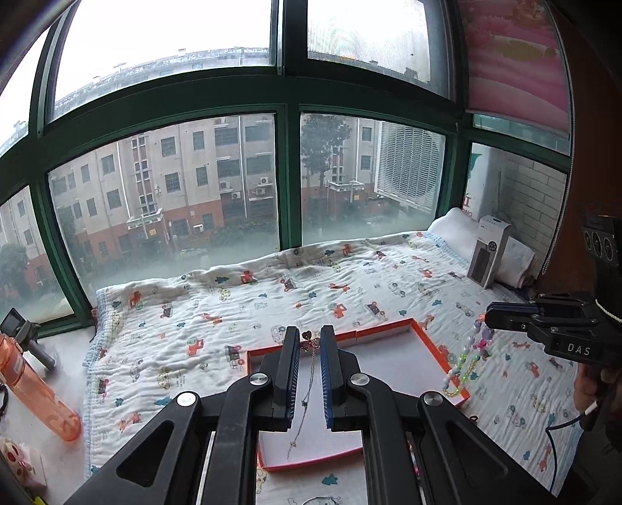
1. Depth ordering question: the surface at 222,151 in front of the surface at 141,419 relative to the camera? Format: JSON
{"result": false}
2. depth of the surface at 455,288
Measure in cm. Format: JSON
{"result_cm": 53.3}
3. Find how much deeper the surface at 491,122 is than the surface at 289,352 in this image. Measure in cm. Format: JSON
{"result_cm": 44.3}
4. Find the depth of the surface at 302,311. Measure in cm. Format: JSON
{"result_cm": 47.5}
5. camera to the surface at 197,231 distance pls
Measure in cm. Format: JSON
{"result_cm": 50.4}
